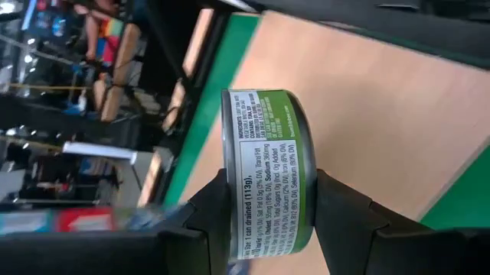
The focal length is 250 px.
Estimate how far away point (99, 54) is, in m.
1.803
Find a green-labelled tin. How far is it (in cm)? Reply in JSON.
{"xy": [267, 168], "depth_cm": 9.1}
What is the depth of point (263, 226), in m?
0.092
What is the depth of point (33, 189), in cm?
389.5
